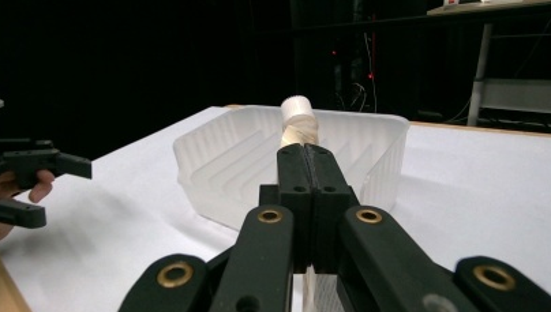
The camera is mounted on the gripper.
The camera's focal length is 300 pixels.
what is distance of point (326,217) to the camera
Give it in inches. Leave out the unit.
3.1
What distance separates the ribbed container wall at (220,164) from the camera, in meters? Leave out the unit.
0.345
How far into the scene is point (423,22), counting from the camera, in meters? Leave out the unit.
1.019
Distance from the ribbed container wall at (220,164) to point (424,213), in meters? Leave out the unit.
0.226
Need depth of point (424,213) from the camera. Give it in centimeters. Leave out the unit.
29.9
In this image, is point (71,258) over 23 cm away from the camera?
Yes
